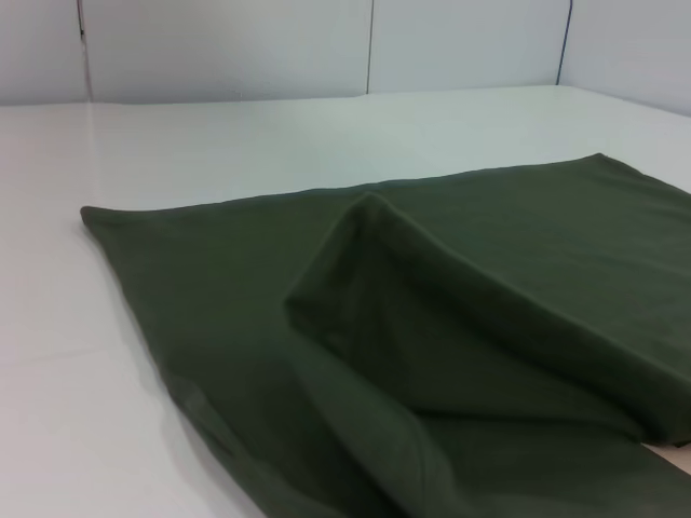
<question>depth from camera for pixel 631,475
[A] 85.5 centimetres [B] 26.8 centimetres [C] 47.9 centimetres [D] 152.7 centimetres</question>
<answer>B</answer>
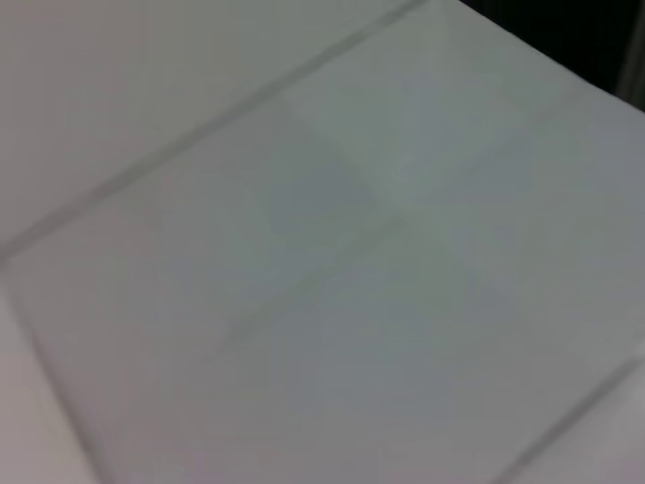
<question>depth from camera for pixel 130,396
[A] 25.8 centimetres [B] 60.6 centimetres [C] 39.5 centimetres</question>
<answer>B</answer>
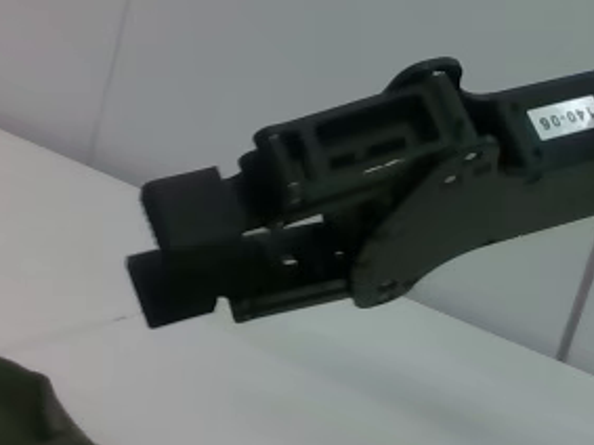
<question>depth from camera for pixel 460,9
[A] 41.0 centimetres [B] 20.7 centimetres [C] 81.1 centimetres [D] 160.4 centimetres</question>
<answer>C</answer>
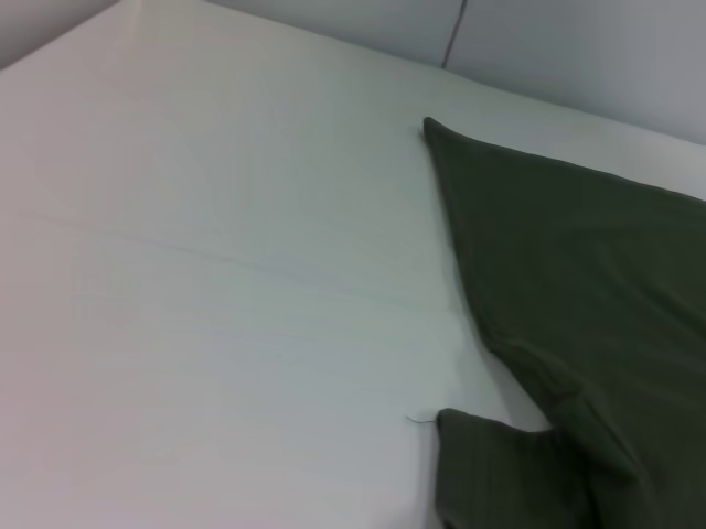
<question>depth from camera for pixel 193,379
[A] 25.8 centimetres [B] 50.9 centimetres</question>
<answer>A</answer>
